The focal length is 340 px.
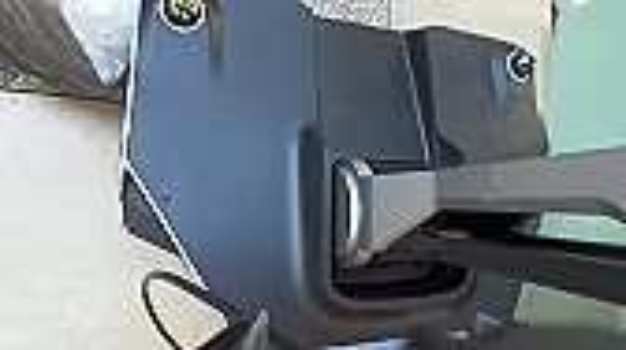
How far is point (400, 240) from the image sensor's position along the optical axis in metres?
0.310

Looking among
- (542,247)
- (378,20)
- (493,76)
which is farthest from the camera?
(378,20)

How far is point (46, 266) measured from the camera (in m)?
0.588

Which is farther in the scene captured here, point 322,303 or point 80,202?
point 80,202

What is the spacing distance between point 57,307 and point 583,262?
741 millimetres

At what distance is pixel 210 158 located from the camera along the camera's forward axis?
0.397m

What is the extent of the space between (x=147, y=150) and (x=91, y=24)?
0.219 m

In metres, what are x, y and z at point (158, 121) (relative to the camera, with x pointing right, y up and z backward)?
(-0.177, 0.062, -0.387)

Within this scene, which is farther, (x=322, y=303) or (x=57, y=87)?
(x=57, y=87)

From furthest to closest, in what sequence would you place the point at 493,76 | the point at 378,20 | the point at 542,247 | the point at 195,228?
the point at 378,20
the point at 493,76
the point at 195,228
the point at 542,247

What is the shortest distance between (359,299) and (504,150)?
35.4 centimetres

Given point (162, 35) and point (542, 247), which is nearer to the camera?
point (542, 247)

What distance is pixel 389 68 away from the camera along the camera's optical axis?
55.1 cm

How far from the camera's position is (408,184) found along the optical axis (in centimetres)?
29.4

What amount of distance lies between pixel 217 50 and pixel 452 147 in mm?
365

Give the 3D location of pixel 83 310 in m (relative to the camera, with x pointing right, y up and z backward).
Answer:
(-0.407, -0.242, -0.600)

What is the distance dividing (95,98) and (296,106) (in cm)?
42.7

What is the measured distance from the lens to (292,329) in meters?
0.379

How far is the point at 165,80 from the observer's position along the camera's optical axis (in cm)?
39.7

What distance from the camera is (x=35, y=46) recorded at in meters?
0.416

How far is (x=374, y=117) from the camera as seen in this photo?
51.6 centimetres

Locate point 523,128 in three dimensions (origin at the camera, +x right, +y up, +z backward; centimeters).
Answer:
(35.6, 7.9, -57.1)

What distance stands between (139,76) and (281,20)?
0.198m
